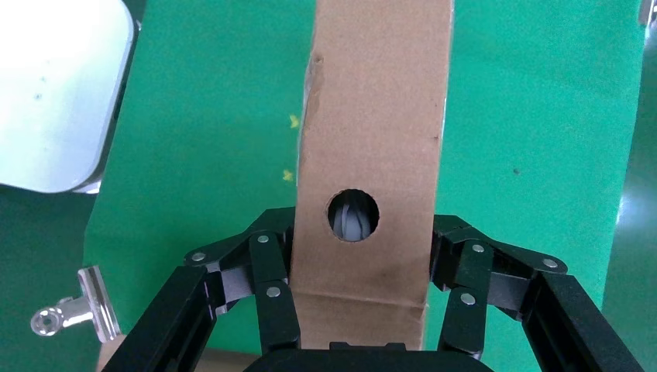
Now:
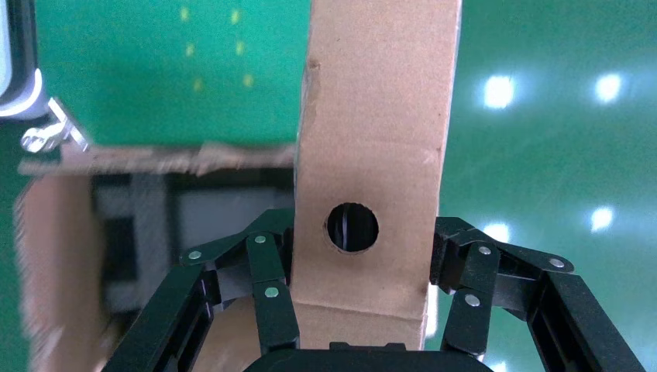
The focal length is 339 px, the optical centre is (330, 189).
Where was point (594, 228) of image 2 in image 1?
out of view
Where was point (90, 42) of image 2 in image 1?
[151, 202]
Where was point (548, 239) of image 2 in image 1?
out of view
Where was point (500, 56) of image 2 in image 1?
out of view
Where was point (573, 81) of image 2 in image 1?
out of view
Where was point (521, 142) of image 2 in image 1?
out of view
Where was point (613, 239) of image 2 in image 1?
out of view
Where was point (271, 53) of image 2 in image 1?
hidden
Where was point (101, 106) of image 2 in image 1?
[140, 284]
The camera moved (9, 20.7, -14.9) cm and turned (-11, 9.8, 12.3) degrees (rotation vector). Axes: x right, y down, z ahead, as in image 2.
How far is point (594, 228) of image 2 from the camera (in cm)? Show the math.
In image 1: out of view, so can't triangulate
Depth: about 70.0 cm
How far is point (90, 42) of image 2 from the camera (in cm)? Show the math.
In image 1: (151, 202)
Lens distortion: small
With the camera's turn undone = (151, 202) rotated by (11, -9.8, -12.3) degrees = (70, 184)
Disparity in y = 184 - 42 = 142 px
Pixels from centre = 184 - 189 = -5 px
Depth = (focal length * move down - pixels from centre * move ahead) / disparity = (339 * 20.7 - (-5) * (-14.9)) / 142 = (7017.3 - 74.5) / 142 = 6942.8 / 142 = 48.9 cm
